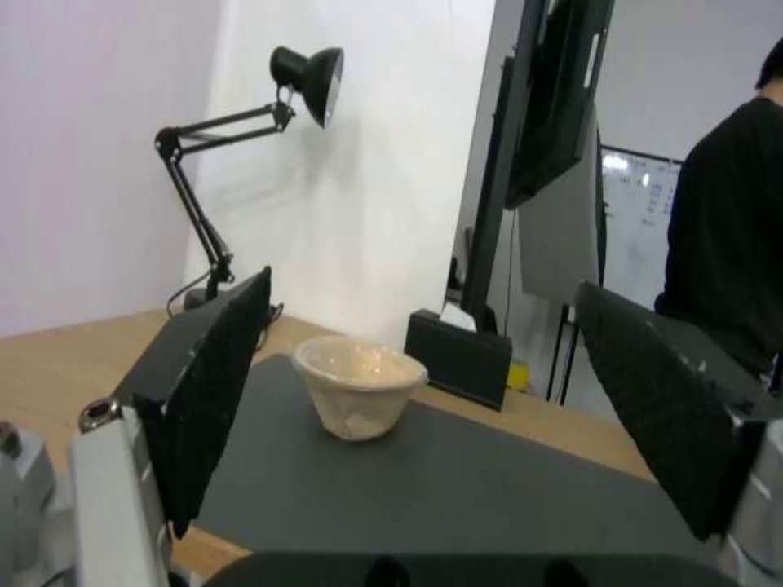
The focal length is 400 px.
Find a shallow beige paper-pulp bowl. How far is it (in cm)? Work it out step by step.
Position in the image: (360, 396)
Edges: (291, 355), (403, 411)
Size in the image = √((403 − 291)² + (411 − 355)²) = 125 px
Actual size ≈ 14.7 cm
Depth = focal length × actual size ÷ size in the image = 400 × 14.7 ÷ 125 = 47.0 cm
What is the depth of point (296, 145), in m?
0.990
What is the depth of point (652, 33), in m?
2.629
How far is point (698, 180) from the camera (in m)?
1.245
